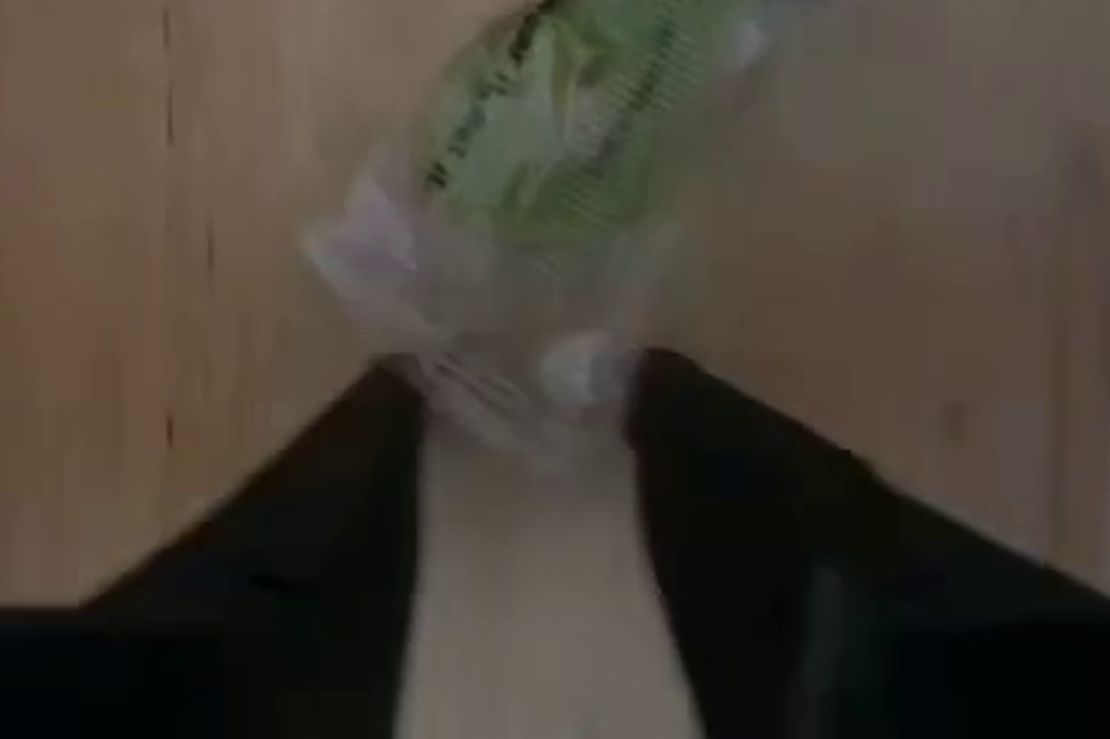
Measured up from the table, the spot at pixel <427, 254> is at 0.0 cm.
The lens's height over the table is 10.1 cm.
